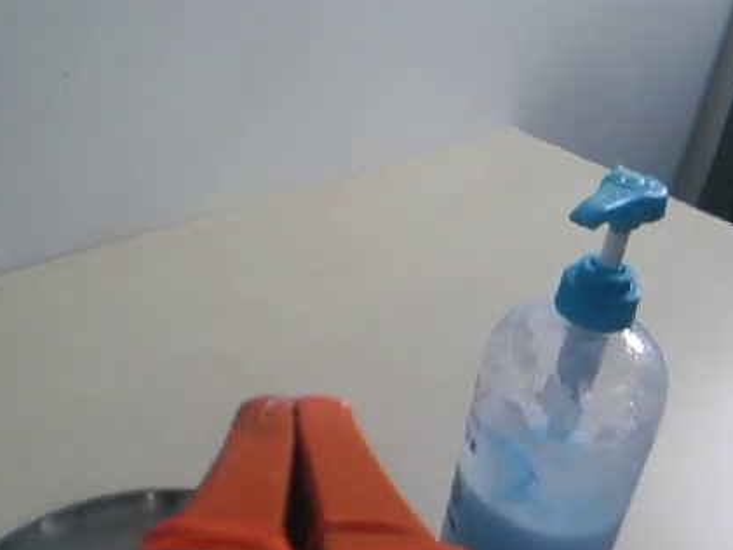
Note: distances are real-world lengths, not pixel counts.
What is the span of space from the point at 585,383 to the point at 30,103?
0.479 m

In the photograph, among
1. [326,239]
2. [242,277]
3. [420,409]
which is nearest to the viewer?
[420,409]

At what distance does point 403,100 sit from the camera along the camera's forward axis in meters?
0.952

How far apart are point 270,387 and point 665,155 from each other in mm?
1078

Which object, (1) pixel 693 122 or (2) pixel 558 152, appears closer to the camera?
(2) pixel 558 152

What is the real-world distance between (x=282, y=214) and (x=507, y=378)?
0.470 m

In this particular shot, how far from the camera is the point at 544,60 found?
110.2 cm

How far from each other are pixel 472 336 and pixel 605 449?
1.011 feet

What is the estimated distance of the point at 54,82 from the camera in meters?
0.656

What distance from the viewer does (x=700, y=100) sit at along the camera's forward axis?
1.469 m

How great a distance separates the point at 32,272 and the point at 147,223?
0.121 m

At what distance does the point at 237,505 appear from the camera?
8.7 centimetres

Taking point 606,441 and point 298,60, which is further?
point 298,60

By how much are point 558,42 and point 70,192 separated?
2.193 feet

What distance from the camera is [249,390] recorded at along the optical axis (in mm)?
609

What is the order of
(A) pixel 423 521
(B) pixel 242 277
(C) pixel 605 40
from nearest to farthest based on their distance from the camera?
(A) pixel 423 521 → (B) pixel 242 277 → (C) pixel 605 40

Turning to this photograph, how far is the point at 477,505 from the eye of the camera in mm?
435

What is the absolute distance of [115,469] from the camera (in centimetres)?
53.3

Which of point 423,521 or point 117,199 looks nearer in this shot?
point 423,521

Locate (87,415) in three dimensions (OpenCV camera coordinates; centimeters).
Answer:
(-18.8, 9.5, 57.1)

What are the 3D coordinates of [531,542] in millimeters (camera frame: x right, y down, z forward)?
(77, 126, 423)

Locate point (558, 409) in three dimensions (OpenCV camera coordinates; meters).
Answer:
(0.084, 0.059, 0.393)

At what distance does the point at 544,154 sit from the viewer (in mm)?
1046
